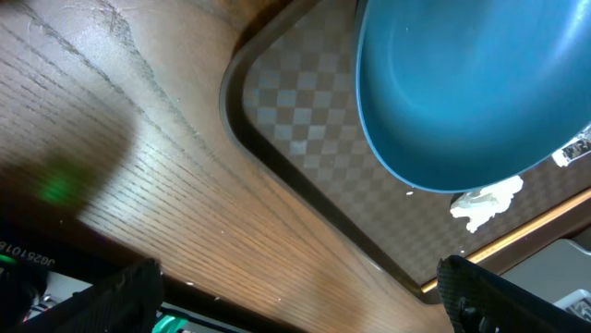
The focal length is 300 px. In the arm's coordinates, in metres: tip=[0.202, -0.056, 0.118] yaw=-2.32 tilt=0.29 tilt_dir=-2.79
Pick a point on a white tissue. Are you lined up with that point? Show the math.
White tissue: at (485, 203)
Where the gripper would land: (246, 114)
Gap right in the picture ≈ 0.219 m
Gap up in the picture ≈ -0.108 m
Picture right, in the arm's axes = (cos(yaw), sin(yaw)) = (cos(-2.32), sin(-2.32)) = (-0.681, -0.732)
Picture up, in the arm's axes = (-sin(yaw), cos(yaw)) = (0.732, -0.681)
Move = gap right · picture right + gap up · picture up = 0.219 · (-0.681, -0.732) + (-0.108) · (0.732, -0.681) = (-0.228, -0.087) m
Goal = tip + move = (0.202, -0.056) + (-0.228, -0.087) = (-0.026, -0.143) m
Length of the move = √((-0.228)² + (-0.087)²) = 0.244 m
Lined up (within 0.02 m)? 0.244 ≥ 0.02, so no
